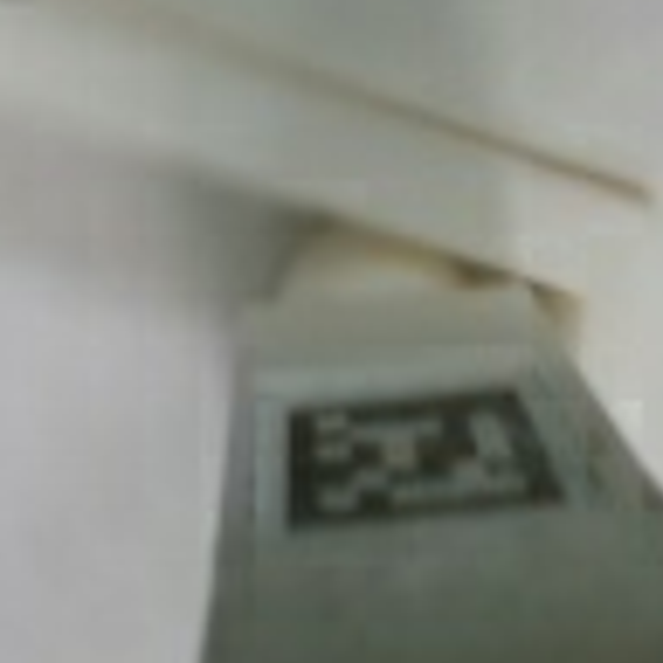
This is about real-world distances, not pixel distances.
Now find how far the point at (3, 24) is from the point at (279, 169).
approximately 29 mm
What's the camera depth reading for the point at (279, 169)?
approximately 114 mm
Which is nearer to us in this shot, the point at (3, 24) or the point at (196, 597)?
the point at (3, 24)
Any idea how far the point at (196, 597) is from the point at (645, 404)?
approximately 62 mm
